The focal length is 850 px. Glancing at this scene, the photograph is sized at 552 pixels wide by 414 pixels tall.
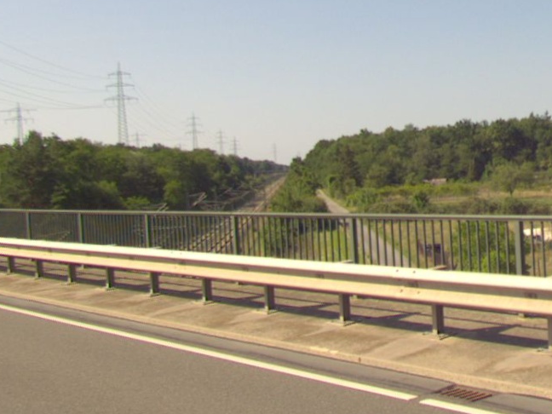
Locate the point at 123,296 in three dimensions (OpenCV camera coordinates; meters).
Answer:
(-2.00, 1.18, 12.27)

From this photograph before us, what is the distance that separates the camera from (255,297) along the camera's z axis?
36.5 feet

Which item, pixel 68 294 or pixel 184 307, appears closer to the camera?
pixel 184 307

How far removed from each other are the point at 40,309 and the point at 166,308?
2231 mm

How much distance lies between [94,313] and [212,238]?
6.06 ft

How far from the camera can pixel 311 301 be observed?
10335 millimetres

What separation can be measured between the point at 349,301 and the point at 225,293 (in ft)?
7.38

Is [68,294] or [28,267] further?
[28,267]

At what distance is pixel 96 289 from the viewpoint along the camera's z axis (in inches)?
525

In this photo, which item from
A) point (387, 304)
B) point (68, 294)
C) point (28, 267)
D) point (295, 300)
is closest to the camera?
point (387, 304)

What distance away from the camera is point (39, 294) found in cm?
1345

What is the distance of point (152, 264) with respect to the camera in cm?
1137

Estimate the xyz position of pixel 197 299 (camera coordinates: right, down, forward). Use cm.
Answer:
(-95, 115, 1144)

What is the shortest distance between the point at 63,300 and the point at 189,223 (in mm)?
1949

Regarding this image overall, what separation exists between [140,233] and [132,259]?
2506 millimetres

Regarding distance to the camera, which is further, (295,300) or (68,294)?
(68,294)

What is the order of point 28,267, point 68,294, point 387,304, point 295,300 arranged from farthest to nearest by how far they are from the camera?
point 28,267 → point 68,294 → point 295,300 → point 387,304

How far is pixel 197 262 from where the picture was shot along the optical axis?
10399 millimetres

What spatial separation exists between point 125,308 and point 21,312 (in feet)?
5.55

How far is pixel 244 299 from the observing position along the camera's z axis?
36.1 ft

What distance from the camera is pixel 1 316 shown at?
1158 centimetres

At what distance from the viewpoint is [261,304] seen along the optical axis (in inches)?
414

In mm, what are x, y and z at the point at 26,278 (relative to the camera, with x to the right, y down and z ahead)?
(-4129, 1164, 15792)
